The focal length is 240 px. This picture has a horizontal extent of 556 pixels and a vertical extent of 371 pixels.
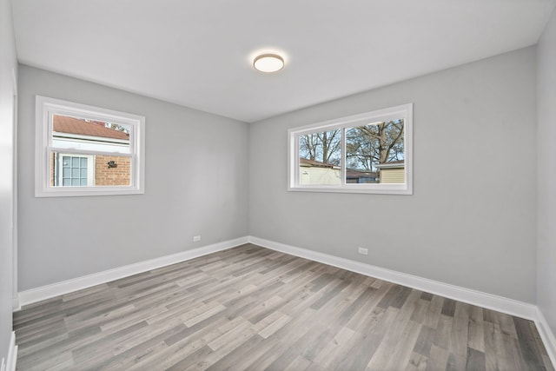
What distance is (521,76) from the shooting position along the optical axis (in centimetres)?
229

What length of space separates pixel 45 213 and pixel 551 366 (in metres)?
4.77

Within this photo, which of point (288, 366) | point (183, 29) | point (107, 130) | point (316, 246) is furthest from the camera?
point (316, 246)

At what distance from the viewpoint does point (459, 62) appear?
2529 mm

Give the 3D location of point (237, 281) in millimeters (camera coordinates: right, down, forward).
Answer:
(-529, 1251, 3125)

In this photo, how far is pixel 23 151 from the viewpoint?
2.54 m

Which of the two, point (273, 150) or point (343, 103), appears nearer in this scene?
point (343, 103)

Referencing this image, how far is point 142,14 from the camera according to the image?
72.9 inches

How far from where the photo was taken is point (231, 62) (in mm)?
2582

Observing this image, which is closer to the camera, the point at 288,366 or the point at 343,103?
the point at 288,366

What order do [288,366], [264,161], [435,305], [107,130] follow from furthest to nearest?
[264,161], [107,130], [435,305], [288,366]

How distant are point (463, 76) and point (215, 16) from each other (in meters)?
2.60

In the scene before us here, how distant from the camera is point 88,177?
3.05m

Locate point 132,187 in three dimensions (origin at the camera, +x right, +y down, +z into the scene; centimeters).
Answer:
(-207, 2, 340)

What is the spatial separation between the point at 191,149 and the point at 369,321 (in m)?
3.49

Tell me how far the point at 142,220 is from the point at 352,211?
306 centimetres

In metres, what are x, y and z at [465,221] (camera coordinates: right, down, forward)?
(2.03, 0.39, 2.58)

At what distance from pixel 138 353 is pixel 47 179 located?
7.37 feet

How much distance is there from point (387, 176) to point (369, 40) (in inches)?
68.5

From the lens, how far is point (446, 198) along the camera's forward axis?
2.70m

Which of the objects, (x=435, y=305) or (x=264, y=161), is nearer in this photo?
(x=435, y=305)

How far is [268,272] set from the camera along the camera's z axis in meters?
3.42

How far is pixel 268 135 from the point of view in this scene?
468 cm
